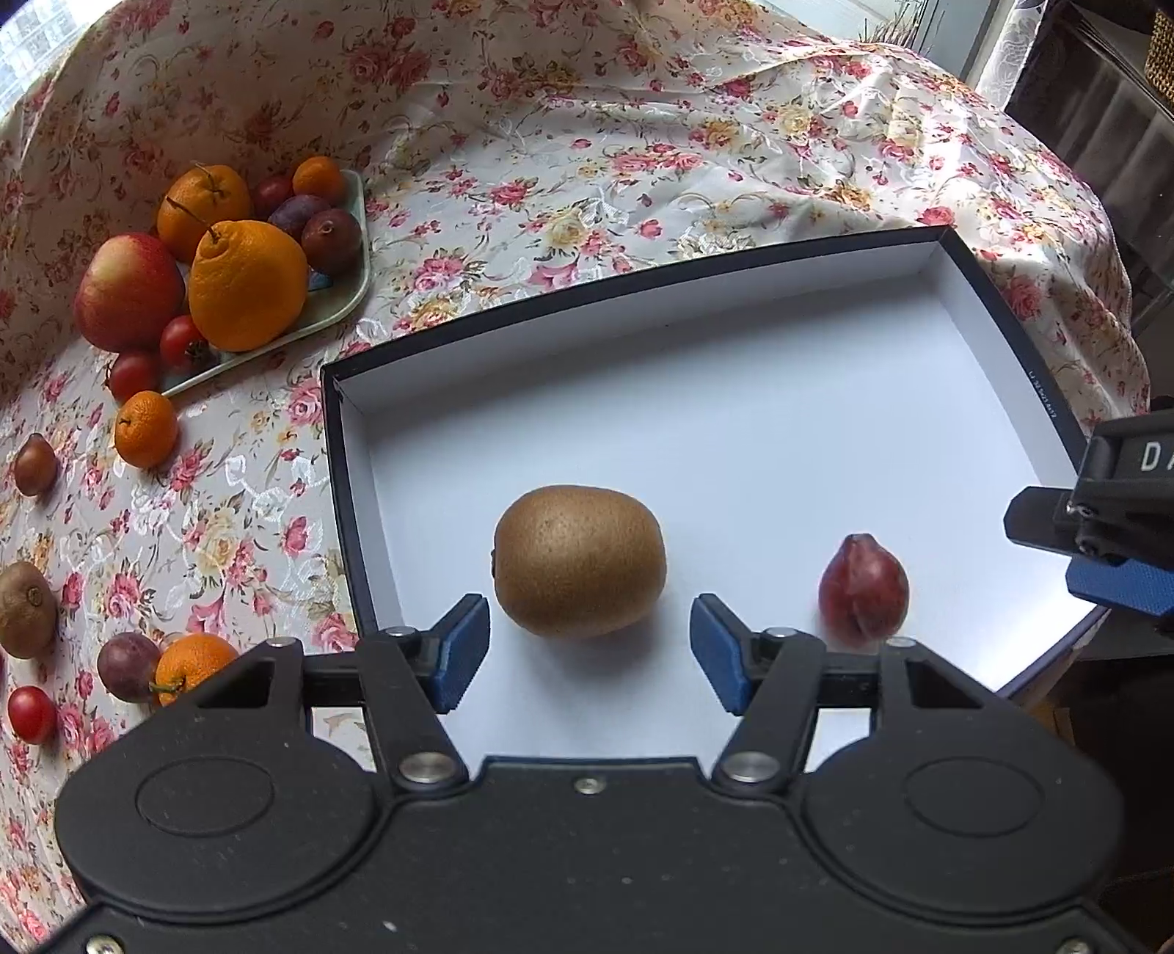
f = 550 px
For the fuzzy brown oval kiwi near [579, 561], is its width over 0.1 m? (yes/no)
no
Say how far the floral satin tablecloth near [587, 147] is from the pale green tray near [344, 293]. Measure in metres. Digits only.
0.19
